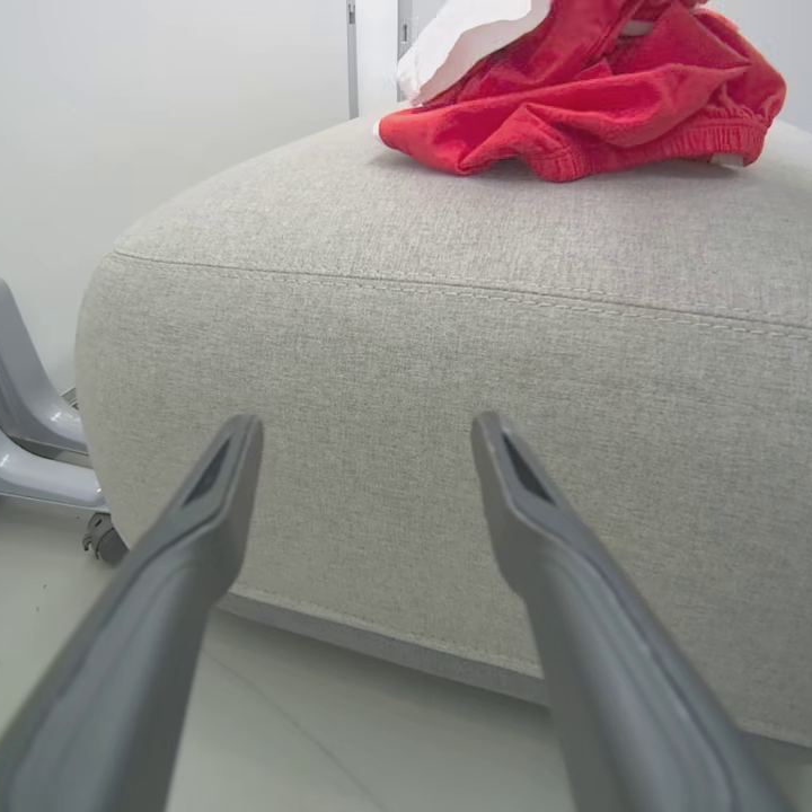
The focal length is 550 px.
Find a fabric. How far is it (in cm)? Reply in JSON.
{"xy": [585, 103], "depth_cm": 27.2}
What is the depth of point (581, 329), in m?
0.229
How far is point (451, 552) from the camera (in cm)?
28.1
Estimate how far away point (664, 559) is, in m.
0.244
